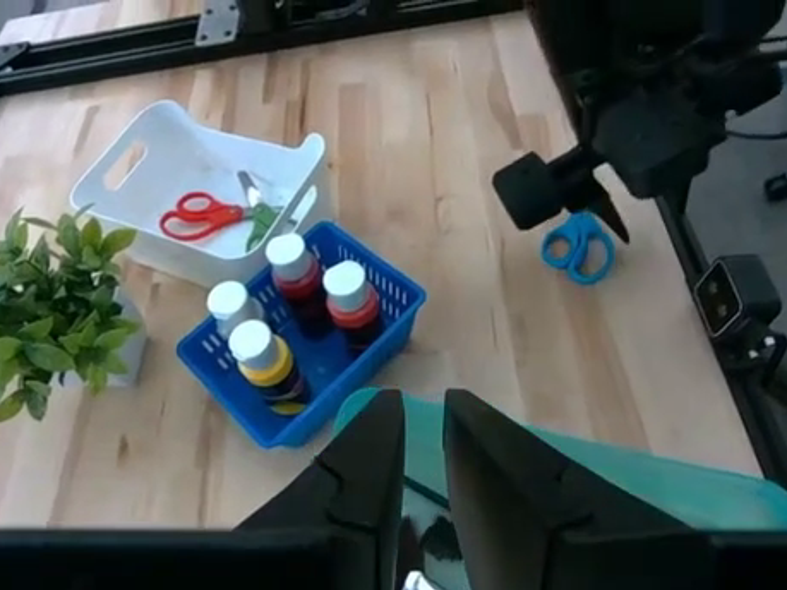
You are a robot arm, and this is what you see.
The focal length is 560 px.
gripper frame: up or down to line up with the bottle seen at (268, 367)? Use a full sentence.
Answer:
For pointing at the bottle seen at (268, 367), the required vertical shift in the end effector's frame is down.
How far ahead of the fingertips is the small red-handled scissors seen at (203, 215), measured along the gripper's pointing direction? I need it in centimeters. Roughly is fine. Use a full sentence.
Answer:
In the gripper's forward direction, the gap from the tips to the small red-handled scissors seen at (203, 215) measures 42 centimeters.
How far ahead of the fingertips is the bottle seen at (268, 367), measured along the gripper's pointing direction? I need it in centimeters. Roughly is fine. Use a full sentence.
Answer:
In the gripper's forward direction, the gap from the tips to the bottle seen at (268, 367) measures 22 centimeters.
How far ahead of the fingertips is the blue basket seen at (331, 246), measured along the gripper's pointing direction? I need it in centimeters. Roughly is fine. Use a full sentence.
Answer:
In the gripper's forward direction, the gap from the tips to the blue basket seen at (331, 246) measures 34 centimeters.
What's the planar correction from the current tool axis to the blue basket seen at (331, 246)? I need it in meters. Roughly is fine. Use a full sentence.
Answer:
The in-plane displacement from the gripper axis to the blue basket seen at (331, 246) amounts to 0.04 meters to the left and 0.04 meters down.
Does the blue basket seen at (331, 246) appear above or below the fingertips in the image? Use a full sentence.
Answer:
The blue basket seen at (331, 246) appears above the fingertips in the image.
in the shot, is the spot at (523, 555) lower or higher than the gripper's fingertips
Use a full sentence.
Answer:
The spot at (523, 555) is lower in the shot.
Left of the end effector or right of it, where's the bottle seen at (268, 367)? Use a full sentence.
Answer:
Compared with the jaws, the bottle seen at (268, 367) is off to the left.
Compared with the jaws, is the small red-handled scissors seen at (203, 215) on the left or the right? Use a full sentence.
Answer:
The small red-handled scissors seen at (203, 215) lies to the gripper's left.
